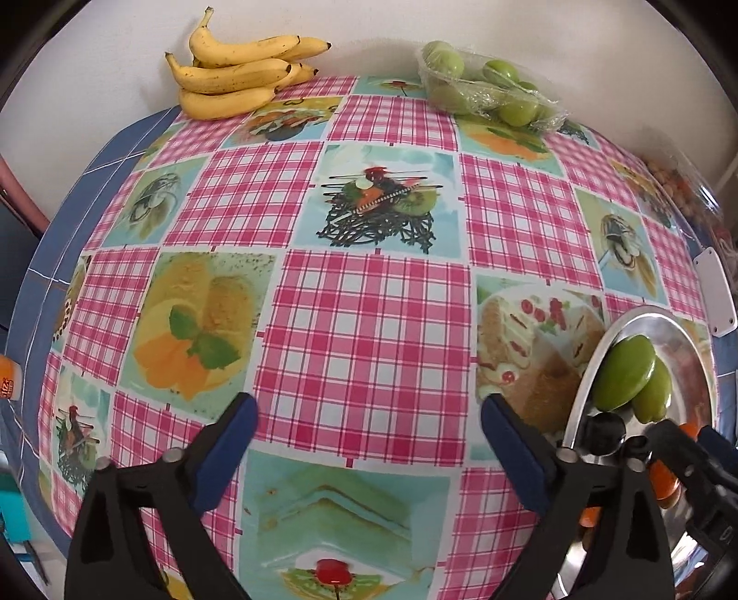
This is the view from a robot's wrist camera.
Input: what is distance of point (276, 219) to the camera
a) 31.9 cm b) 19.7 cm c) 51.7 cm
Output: b) 19.7 cm
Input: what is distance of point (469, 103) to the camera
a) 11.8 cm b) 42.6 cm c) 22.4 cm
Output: c) 22.4 cm
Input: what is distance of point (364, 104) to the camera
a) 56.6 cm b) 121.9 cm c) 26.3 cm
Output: c) 26.3 cm
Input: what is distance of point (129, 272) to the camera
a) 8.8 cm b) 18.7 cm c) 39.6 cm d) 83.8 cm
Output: b) 18.7 cm
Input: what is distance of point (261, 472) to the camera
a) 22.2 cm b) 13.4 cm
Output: b) 13.4 cm
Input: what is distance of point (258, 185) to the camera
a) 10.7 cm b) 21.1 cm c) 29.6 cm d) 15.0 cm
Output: b) 21.1 cm
